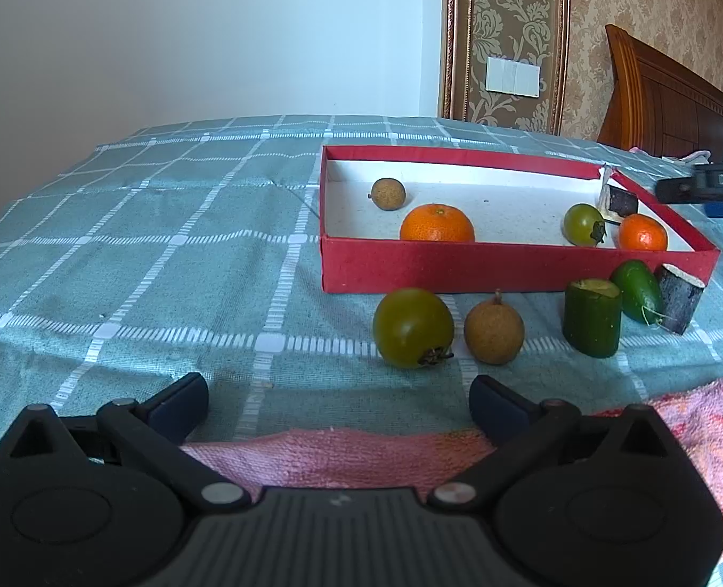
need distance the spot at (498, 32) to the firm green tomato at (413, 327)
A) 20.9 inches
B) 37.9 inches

B)

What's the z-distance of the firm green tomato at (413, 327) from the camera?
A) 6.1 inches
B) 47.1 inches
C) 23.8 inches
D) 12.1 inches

A)

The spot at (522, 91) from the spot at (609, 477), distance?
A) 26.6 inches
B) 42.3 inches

B)

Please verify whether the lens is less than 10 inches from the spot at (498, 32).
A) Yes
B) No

B)

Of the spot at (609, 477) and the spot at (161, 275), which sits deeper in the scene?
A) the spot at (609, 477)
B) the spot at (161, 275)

B)

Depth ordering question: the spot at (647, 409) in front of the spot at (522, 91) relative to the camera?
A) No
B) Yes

B)

